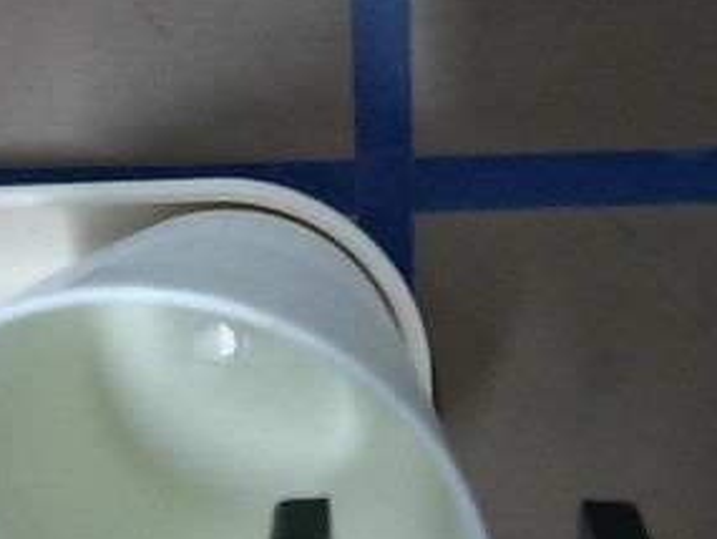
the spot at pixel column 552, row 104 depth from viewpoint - 20 cm
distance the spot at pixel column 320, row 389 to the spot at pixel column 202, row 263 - 7 cm
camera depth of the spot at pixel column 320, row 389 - 21 cm
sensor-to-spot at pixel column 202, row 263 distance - 15 cm
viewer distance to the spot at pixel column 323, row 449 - 22 cm
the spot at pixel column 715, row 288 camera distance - 21 cm
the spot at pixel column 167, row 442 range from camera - 22 cm
